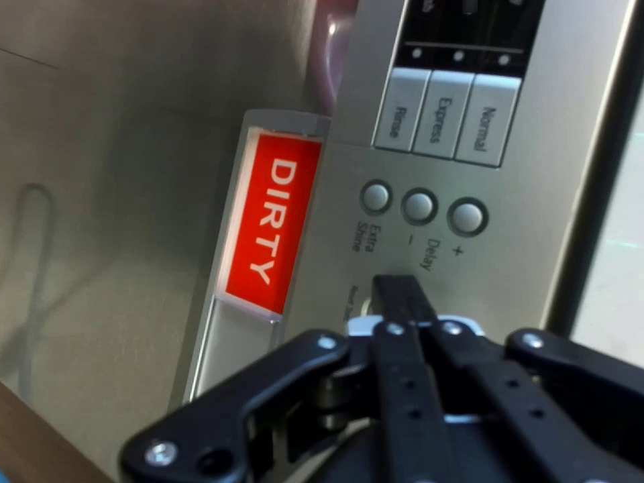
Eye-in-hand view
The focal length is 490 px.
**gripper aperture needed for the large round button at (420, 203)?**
1.2 cm

